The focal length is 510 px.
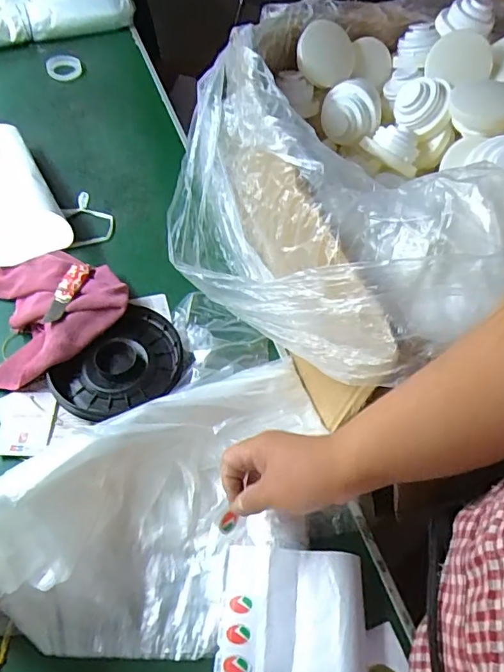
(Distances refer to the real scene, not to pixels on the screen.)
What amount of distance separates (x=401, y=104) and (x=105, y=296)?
0.481m

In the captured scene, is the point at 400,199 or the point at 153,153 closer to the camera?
the point at 400,199

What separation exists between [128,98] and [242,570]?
780 mm

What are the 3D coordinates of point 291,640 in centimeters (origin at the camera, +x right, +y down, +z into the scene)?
(3.2, 25.1, 42.1)

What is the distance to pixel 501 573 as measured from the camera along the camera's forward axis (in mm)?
276

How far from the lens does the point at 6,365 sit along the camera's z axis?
1.831 ft

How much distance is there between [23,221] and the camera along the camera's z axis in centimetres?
63.1

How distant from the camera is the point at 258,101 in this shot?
59.7cm

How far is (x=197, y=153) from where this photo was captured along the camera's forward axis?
674mm

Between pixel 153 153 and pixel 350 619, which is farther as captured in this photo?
pixel 153 153

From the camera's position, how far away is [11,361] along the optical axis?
0.560 metres

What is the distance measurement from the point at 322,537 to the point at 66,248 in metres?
0.470

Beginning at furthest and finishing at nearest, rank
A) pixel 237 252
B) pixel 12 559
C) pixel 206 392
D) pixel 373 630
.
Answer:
pixel 237 252
pixel 206 392
pixel 373 630
pixel 12 559

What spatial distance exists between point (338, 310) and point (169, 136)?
54.4cm

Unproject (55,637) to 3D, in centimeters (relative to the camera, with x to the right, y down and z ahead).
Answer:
(-16.2, 24.8, 42.2)

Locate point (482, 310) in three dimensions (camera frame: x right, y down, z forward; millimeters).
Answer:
(183, -21, 405)

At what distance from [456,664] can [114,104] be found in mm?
899

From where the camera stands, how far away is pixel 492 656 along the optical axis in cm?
27.2

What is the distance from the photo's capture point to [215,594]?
0.446 meters

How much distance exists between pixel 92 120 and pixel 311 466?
722 mm

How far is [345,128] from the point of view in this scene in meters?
0.735

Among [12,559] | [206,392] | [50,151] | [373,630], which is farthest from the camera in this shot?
[50,151]
